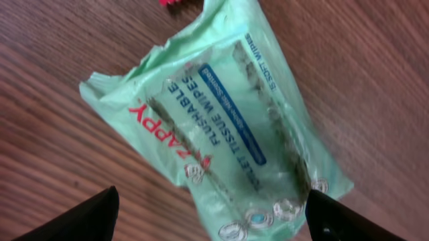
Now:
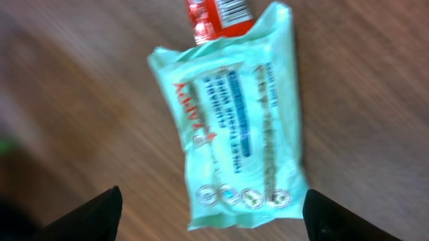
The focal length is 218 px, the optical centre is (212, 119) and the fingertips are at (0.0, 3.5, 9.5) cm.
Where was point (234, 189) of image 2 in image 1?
[261, 209]
